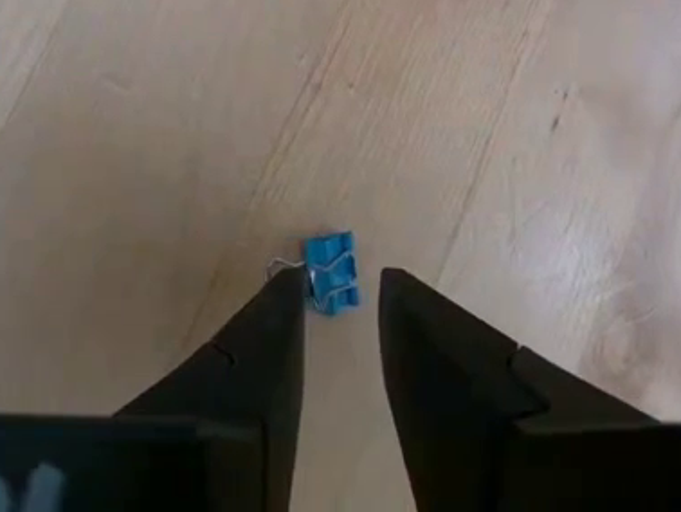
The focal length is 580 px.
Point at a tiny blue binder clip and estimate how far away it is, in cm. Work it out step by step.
Pixel: (332, 264)
Edges: (327, 235), (336, 312)
Apparent size = √((336 − 327)² + (312 − 235)²) = 78 px
Physical size ≈ 1.6 cm
Depth = focal length × physical size ÷ apparent size = 580 × 1.6 ÷ 78 = 11.9 cm
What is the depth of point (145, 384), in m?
0.110
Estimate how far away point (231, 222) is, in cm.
11.5
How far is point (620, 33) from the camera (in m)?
0.148
